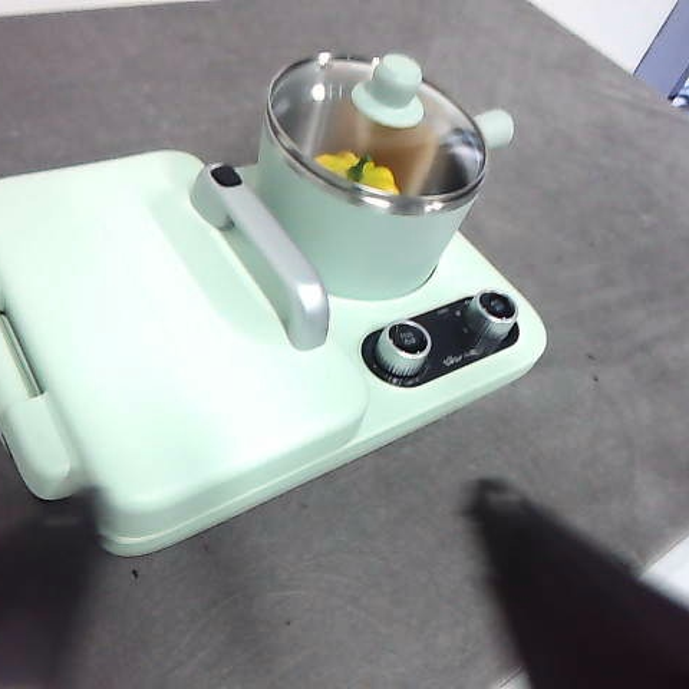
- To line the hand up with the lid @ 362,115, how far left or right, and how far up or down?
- Right: 4.7 centimetres, up: 6.2 centimetres
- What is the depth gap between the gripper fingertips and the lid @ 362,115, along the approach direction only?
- Around 34.6 centimetres
